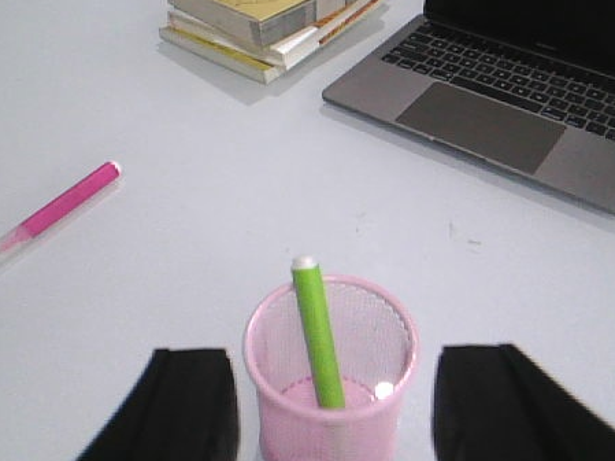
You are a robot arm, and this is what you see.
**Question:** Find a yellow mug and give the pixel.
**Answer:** yellow mug not visible

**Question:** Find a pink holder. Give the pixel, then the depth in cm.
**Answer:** x=330, y=453, 34.4 cm

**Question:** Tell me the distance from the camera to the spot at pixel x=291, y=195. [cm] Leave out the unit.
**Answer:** 56.8

